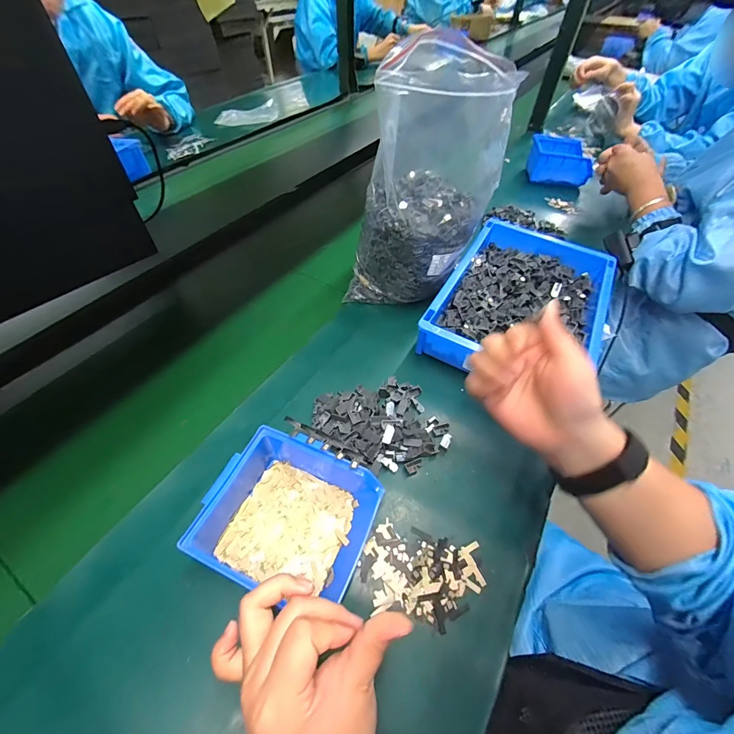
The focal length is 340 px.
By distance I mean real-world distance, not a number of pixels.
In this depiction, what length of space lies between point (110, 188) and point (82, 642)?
1.809ft

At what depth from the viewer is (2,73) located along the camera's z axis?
0.377 meters

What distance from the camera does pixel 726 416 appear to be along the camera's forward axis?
137.7cm

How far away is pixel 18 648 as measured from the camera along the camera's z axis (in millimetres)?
283

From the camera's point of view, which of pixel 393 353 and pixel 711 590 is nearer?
pixel 711 590

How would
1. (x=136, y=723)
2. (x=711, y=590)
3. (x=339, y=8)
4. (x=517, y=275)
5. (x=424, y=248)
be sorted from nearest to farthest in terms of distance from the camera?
(x=711, y=590)
(x=136, y=723)
(x=424, y=248)
(x=517, y=275)
(x=339, y=8)

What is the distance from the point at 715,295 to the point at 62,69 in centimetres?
94.4

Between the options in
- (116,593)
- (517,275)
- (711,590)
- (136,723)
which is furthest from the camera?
(517,275)

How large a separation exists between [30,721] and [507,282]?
669 mm

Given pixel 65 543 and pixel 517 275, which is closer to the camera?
pixel 65 543

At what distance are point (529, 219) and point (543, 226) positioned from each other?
0.033 meters

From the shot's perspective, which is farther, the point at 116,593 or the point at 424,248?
the point at 424,248

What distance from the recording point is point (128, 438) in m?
0.404

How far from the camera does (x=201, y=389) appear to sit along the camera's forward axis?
0.456 meters

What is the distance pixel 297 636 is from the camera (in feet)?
0.620

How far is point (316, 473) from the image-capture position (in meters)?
0.368

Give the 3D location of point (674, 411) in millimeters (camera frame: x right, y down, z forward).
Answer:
(1214, 177, 1351)

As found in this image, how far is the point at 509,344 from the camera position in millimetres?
274

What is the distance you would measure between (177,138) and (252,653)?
4.178 feet

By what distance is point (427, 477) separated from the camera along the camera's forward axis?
0.384 metres

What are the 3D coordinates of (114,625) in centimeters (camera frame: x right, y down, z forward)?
(-22.3, 22.8, 30.1)

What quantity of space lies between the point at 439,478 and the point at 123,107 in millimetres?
1191

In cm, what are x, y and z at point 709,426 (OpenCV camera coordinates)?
(134.0, 23.4, 133.9)
